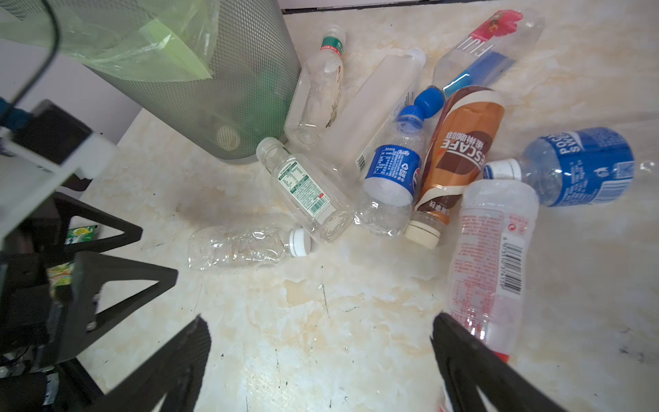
Query: To get the white-labelled bottle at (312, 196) over to the blue cap at (429, 100), would it have to go right or left in the image?
Result: right
Query: Compared with 71 mm, is the white-labelled bottle wider?
Result: no
Query: Tell me whether the blue cap at (429, 100) needs to go down or up in the image to reach the white-labelled bottle.
Result: down
